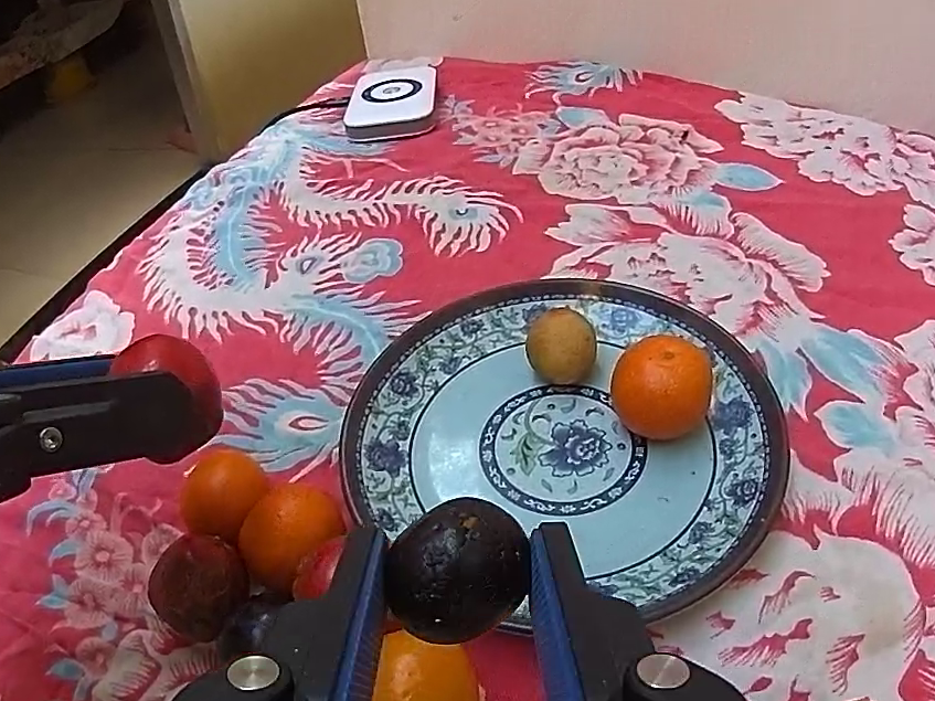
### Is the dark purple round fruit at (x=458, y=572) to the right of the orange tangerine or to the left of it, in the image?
left

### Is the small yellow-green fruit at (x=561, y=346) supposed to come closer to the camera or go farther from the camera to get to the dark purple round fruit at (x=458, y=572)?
closer

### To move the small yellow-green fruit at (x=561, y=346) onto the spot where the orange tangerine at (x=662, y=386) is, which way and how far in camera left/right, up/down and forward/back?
1 inch to the right, 1 inch down, 1 inch back

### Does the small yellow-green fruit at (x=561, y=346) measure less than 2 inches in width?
yes

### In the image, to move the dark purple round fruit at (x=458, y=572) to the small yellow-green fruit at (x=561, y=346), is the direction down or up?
up

